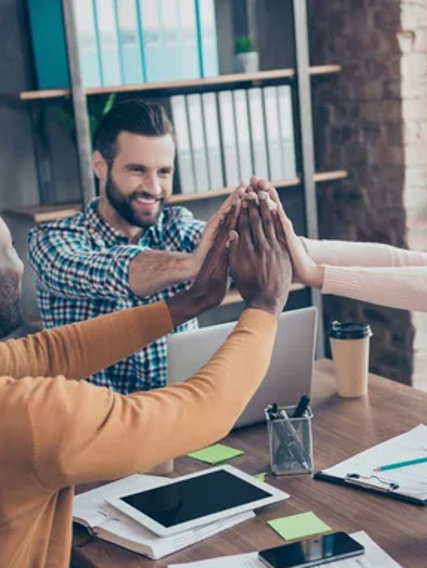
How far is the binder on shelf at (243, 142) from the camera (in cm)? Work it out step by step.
Opposite edges: (238, 89), (246, 183)
True span ≈ 35.4 cm
Apparent span = √((246 - 238)² + (183 - 89)²) = 94 px
Focal length ≈ 950 px
Depth = focal length · true span / apparent span = 950 · 35.4 / 94 = 357.8 cm
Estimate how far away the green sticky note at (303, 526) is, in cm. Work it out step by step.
Opposite edges: (267, 521), (331, 529)
True span ≈ 10.3 cm
Apparent span = √((331 - 267)² + (529 - 521)²) = 64 px
Depth = focal length · true span / apparent span = 950 · 10.3 / 64 = 152.9 cm
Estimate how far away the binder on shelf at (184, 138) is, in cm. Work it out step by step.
Opposite edges: (181, 95), (188, 193)
True span ≈ 35.6 cm
Apparent span = √((188 - 181)² + (193 - 95)²) = 98 px
Depth = focal length · true span / apparent span = 950 · 35.6 / 98 = 345.1 cm
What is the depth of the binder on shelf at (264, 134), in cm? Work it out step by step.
Opposite edges: (260, 87), (266, 180)
True span ≈ 35.1 cm
Apparent span = √((266 - 260)² + (180 - 87)²) = 93 px
Depth = focal length · true span / apparent span = 950 · 35.1 / 93 = 358.5 cm
